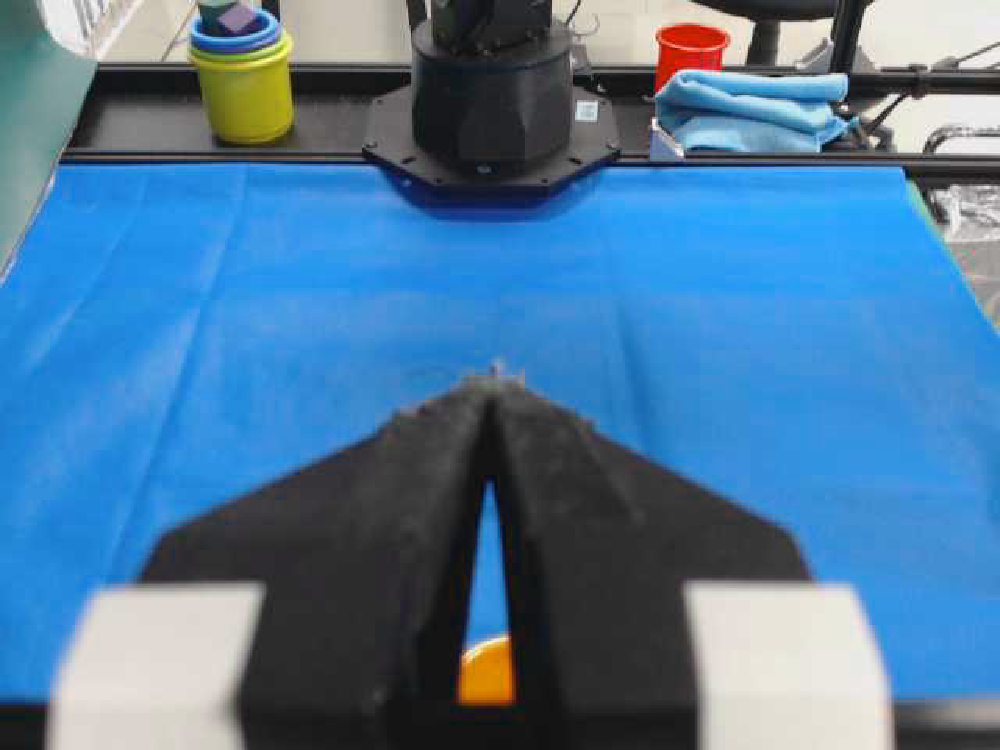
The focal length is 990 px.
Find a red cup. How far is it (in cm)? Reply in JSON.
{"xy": [691, 52], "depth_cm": 90.5}
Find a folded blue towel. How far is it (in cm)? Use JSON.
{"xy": [750, 110], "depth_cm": 85.5}
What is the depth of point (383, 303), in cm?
66.1
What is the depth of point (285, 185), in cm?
79.0
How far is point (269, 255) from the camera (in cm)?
70.8
